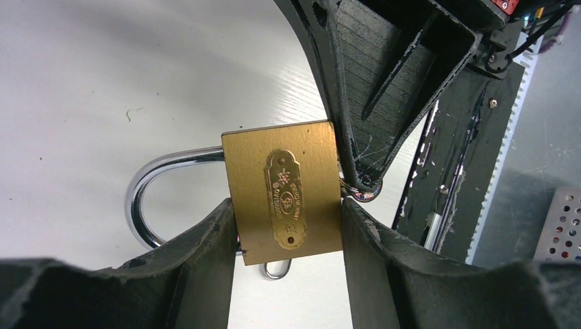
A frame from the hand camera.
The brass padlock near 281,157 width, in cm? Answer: Probably around 4.9 centimeters.
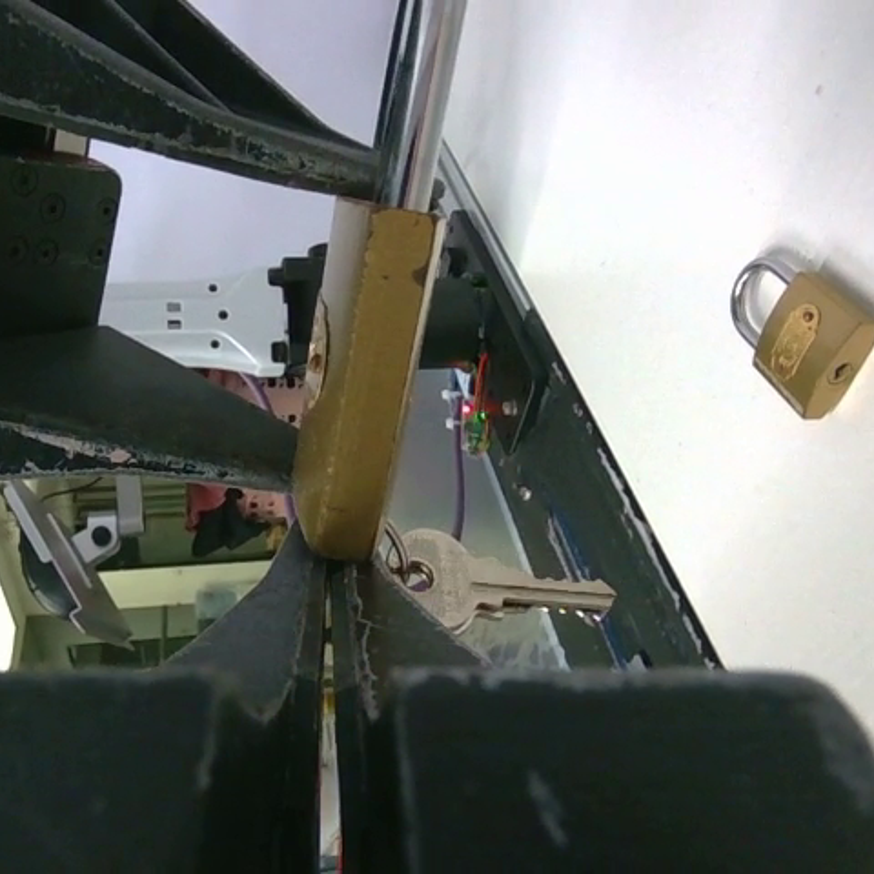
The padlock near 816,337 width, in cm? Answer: Probably around 3.6 centimeters.
